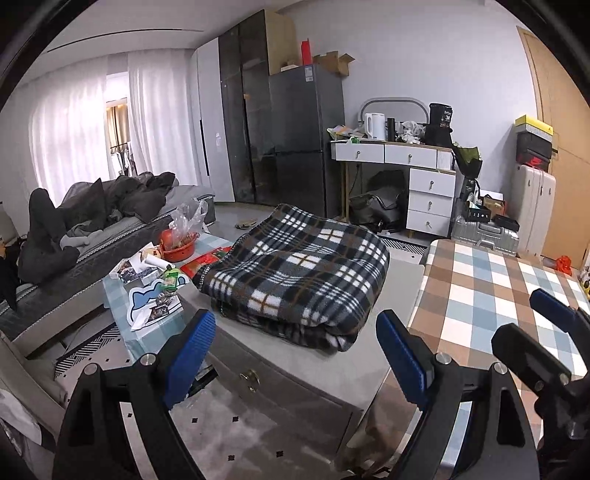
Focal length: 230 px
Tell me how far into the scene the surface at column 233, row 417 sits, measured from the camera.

47.1 centimeters

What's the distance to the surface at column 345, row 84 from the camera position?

161.0 centimeters

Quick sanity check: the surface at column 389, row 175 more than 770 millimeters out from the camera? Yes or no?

yes

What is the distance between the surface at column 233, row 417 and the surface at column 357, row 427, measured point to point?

41.1 centimeters

